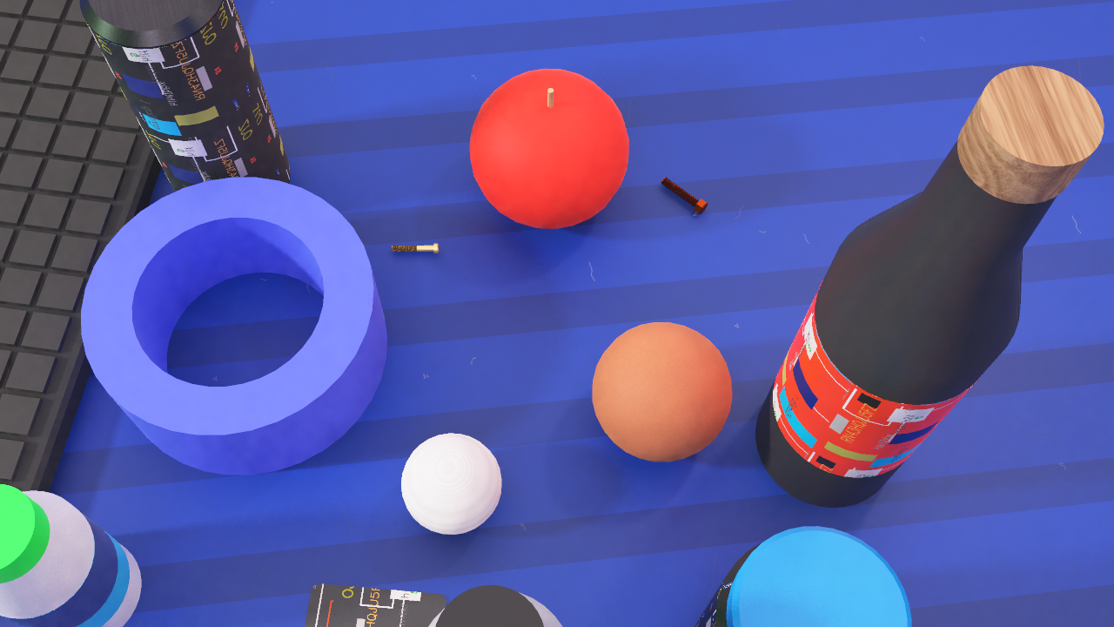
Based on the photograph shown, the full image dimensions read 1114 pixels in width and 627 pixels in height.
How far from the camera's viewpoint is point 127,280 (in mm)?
460

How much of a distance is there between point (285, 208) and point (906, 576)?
0.295m

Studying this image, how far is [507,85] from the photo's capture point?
0.494 m

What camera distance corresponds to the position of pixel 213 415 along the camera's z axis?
0.436m

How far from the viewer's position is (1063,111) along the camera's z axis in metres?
0.280

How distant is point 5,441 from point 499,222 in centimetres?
22.8

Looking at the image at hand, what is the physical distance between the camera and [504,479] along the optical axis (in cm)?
47.6

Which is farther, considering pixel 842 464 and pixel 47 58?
pixel 47 58

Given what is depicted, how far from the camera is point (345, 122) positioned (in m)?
0.555

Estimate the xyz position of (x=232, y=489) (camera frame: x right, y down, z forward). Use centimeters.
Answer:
(-13.4, 7.3, 47.2)

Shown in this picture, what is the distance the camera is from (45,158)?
52.6 cm

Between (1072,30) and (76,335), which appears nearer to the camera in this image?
(76,335)

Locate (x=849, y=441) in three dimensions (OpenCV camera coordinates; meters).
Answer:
(0.105, 0.046, 0.408)

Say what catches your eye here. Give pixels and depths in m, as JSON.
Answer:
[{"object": "can", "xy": [191, 87], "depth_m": 0.434}, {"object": "ball", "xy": [451, 483], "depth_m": 0.435}]

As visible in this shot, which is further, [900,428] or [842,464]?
[842,464]

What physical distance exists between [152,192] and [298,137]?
0.072 metres

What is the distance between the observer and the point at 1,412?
46.7cm

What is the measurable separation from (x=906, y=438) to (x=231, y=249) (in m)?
0.289
